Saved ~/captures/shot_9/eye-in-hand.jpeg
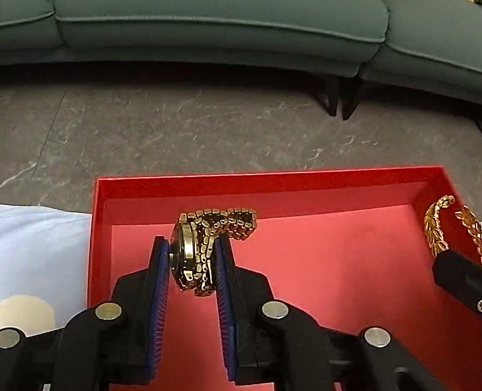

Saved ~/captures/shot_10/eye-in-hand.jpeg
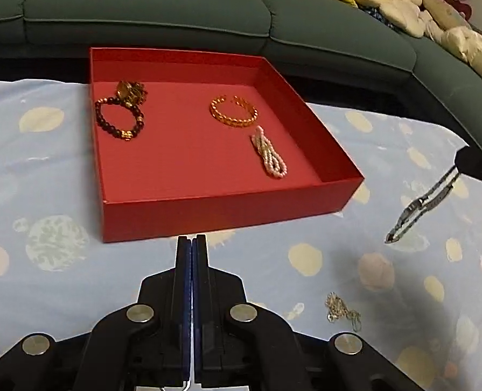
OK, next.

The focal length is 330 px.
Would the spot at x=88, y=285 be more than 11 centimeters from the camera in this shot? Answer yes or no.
yes
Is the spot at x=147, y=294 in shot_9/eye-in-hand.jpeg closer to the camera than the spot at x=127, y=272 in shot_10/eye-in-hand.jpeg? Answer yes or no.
yes
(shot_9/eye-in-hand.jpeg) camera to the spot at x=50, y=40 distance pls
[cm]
54.8
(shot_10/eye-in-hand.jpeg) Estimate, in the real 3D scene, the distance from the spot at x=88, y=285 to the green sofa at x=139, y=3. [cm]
77.7
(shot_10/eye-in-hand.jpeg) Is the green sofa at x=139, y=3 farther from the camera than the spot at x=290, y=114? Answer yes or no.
yes
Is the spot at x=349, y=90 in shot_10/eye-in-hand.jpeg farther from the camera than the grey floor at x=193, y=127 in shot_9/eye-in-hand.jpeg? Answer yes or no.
yes
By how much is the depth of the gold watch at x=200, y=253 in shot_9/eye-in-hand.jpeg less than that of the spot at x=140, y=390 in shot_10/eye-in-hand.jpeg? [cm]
6.4
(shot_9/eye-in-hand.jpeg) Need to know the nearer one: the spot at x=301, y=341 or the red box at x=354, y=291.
spot at x=301, y=341
